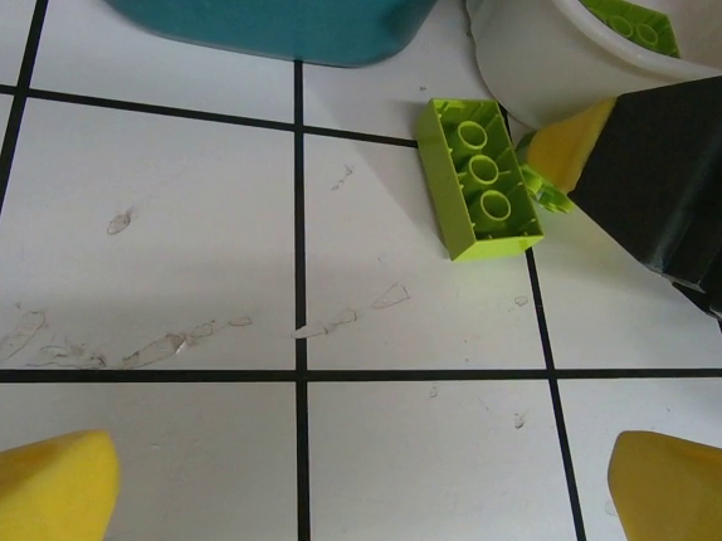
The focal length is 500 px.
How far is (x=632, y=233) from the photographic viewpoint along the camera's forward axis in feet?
0.49

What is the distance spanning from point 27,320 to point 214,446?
69 millimetres

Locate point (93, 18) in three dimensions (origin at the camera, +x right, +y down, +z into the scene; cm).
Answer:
(-10.5, -9.9, 19.3)

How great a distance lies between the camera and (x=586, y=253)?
224mm

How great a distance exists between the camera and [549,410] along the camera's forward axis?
19.0 centimetres

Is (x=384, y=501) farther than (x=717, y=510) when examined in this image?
Yes

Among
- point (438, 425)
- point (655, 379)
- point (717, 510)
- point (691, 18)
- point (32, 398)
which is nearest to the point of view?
point (717, 510)

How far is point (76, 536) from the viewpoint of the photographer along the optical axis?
8.1cm

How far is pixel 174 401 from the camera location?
15.3 centimetres

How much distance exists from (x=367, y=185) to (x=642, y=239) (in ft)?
0.33

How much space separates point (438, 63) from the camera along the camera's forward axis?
0.24m

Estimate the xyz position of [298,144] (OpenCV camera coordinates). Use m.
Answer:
(-0.025, -0.051, 0.200)

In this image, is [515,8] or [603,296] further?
[603,296]

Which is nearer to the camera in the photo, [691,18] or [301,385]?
[301,385]

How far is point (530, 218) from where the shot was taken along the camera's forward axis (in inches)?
7.61

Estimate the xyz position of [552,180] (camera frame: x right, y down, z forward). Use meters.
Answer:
(0.070, -0.033, 0.182)

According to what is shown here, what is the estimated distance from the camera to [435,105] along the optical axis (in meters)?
0.20

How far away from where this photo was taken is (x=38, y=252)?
0.16m

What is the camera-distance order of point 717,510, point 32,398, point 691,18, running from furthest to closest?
point 691,18, point 32,398, point 717,510

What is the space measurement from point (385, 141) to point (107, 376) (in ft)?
0.46

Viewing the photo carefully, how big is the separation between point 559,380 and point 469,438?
0.05m

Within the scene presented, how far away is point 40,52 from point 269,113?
8.6 cm

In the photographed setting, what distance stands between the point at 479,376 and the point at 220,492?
0.324 feet
